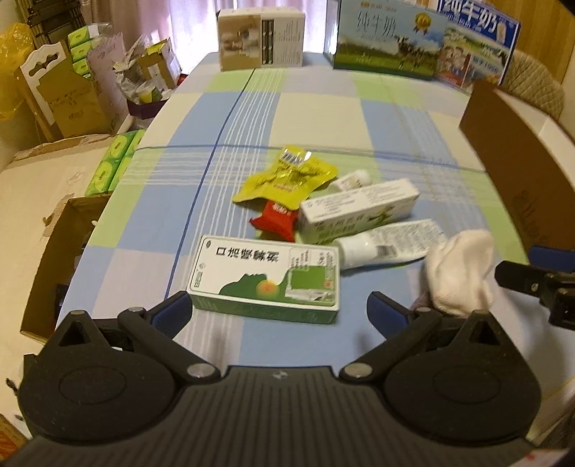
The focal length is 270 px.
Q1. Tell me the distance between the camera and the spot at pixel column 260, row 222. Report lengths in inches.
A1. About 9.1 inches from the camera.

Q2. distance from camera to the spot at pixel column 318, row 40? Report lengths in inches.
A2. Roughly 47.2 inches from the viewpoint.

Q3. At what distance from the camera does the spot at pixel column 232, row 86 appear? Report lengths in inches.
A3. It's roughly 17.7 inches from the lens.

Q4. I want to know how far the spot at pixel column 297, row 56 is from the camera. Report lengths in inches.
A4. Looks like 19.4 inches.

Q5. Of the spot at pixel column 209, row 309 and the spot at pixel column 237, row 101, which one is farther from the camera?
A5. The spot at pixel column 237, row 101 is more distant.

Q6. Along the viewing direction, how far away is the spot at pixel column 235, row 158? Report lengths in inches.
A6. About 12.8 inches.

